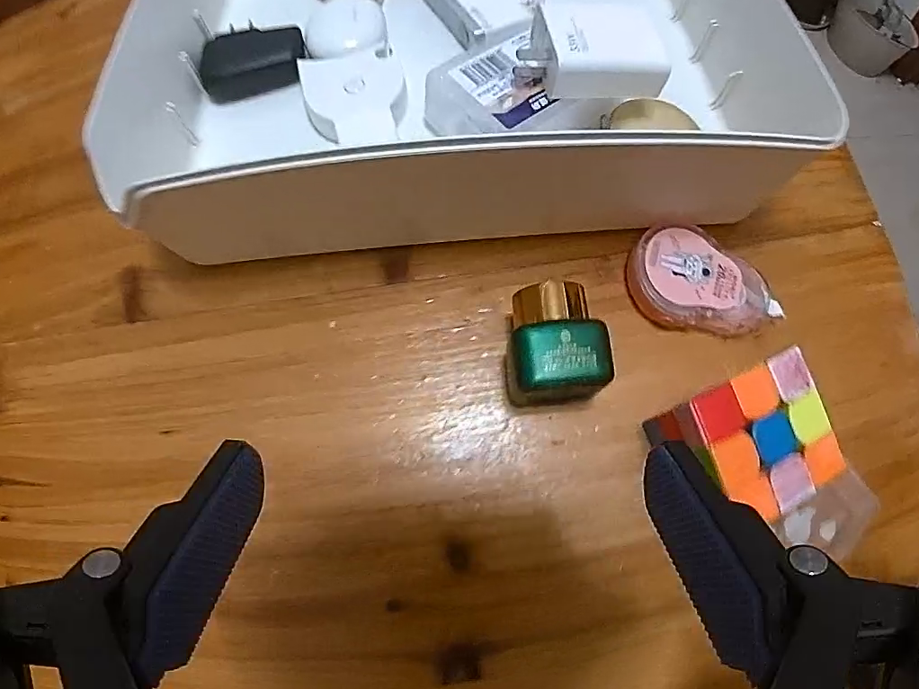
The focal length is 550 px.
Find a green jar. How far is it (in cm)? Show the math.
Location: (557, 353)
Edge pixels: (506, 347), (609, 337)
Size in the image = sqrt((609 - 506)**2 + (347 - 337)**2) = 103 px
True size ~ 3.9 cm
Distance from the camera = focal length * true size / size in the image = 550 * 3.9 / 103 = 20.8 cm
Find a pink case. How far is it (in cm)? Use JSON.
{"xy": [700, 279], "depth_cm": 22.4}
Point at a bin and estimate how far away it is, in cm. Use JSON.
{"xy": [448, 201], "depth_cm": 20.3}
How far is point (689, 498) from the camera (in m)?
0.089
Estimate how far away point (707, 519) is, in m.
0.083
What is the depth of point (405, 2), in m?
0.304
